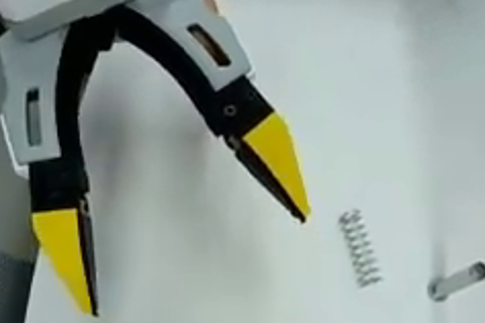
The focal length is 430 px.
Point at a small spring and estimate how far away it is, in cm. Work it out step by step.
Location: (365, 260)
Endpoints: (347, 211), (372, 285)
Span in the image = sqrt((372 - 347)**2 + (285 - 211)**2) = 78 px
Real span ~ 5.4 cm
Distance = focal length * real span / span in the image = 430 * 5.4 / 78 = 29.8 cm
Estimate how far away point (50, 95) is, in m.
0.17
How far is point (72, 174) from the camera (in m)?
0.17
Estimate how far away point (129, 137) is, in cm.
32.0
